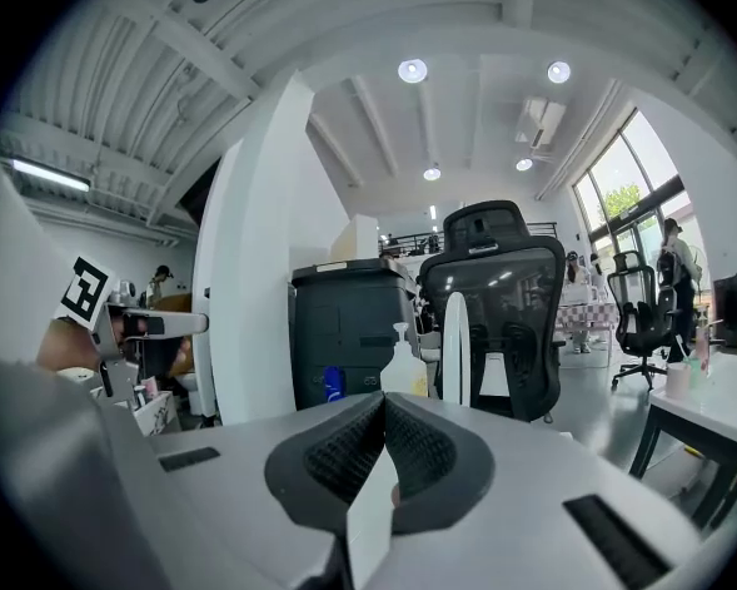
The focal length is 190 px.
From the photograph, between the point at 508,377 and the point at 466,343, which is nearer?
the point at 466,343

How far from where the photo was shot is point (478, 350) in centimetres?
64.4

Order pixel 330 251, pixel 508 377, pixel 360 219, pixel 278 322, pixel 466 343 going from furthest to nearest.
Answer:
1. pixel 330 251
2. pixel 360 219
3. pixel 278 322
4. pixel 508 377
5. pixel 466 343

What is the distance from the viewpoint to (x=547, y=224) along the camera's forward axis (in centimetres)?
433.2

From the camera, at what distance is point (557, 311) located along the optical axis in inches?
18.02

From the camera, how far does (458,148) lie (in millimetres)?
4472

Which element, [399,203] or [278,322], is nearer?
[278,322]

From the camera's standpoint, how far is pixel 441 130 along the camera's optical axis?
4.076 meters

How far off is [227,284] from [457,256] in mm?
819

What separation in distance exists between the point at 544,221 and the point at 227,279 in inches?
303.62

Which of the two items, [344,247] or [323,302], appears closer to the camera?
[323,302]

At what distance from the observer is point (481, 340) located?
2.110 feet

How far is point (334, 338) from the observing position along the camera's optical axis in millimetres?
768

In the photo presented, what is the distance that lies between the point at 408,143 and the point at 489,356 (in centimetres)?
636.4

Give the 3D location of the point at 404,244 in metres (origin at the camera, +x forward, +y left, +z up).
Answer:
(6.082, -1.189, 1.665)

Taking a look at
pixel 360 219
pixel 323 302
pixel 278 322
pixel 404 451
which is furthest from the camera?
pixel 360 219

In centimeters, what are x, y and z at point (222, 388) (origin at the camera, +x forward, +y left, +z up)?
(57.6, 55.3, -34.5)

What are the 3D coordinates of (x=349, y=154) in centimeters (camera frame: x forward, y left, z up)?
(523.2, 66.1, 443.3)

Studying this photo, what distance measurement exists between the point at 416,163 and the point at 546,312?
6612mm

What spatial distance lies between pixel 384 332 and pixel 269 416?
1.798ft

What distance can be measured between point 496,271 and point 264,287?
0.833 meters

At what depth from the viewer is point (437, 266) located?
68.4 centimetres

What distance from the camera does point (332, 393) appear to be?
1.685 ft
